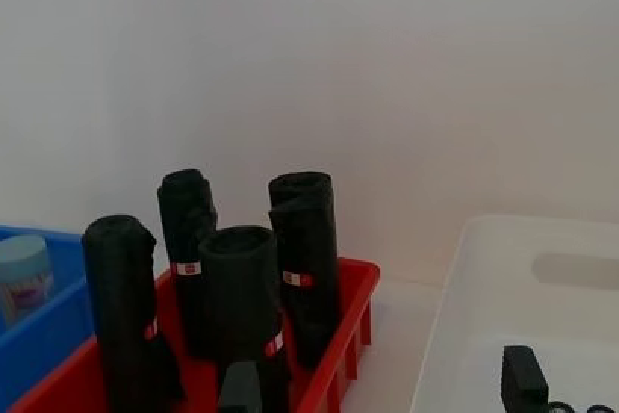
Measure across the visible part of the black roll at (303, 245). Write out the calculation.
True size ≈ 15.8 cm
Endpoints: (299, 172), (312, 367)
Size in the image = √((312 − 299)² + (367 − 172)²) = 195 px
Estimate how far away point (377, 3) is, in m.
0.518
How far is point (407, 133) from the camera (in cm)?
56.0
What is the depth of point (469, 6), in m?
0.497
